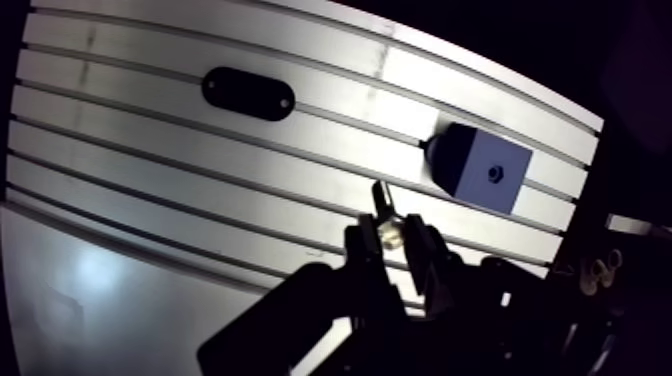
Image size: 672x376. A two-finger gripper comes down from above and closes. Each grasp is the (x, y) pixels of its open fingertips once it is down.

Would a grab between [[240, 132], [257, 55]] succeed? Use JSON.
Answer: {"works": true}

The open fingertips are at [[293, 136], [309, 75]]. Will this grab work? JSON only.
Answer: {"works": false, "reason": "slips"}

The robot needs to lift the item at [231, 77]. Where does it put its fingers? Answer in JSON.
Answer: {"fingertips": [[240, 124], [257, 63]]}

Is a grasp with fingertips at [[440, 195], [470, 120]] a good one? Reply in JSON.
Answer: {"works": true}

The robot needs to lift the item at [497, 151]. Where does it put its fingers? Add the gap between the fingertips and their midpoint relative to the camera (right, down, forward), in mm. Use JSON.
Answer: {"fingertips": [[461, 203], [487, 125]], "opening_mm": 90, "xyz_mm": [166, -29, 392]}

